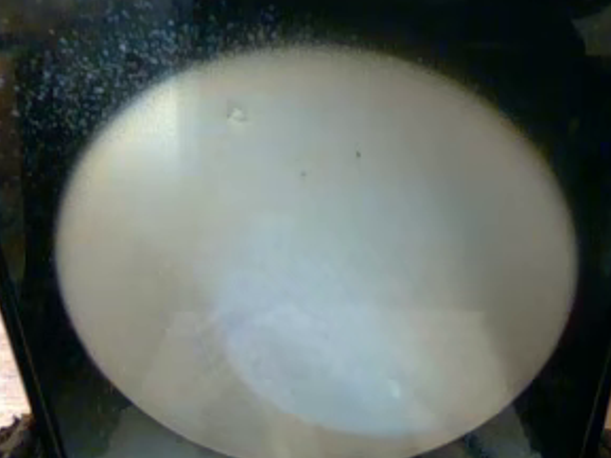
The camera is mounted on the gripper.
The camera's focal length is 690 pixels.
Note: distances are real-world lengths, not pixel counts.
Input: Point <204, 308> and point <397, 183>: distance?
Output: 1 inch.
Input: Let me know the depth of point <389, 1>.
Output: 3 inches.
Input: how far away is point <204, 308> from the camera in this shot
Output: 3 inches.
